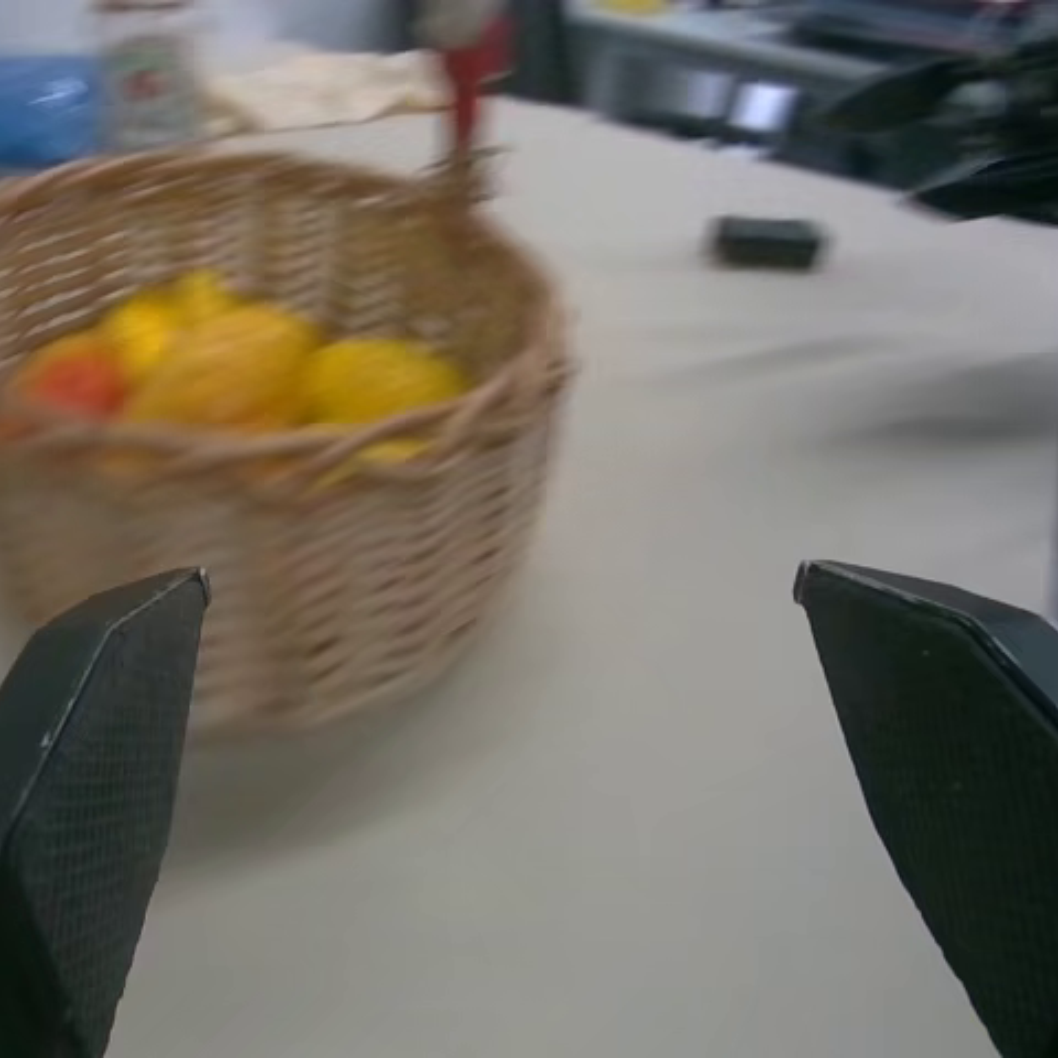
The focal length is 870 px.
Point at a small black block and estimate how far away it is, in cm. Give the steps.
Pixel: (770, 245)
Edge pixels: (707, 240), (826, 246)
Size in the image = √((826 − 707)² + (246 − 240)²) = 119 px
Actual size ≈ 7.5 cm
Depth = focal length × actual size ÷ size in the image = 870 × 7.5 ÷ 119 = 54.8 cm
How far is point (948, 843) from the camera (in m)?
0.074
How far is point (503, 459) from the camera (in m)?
0.209
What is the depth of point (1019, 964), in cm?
6.6
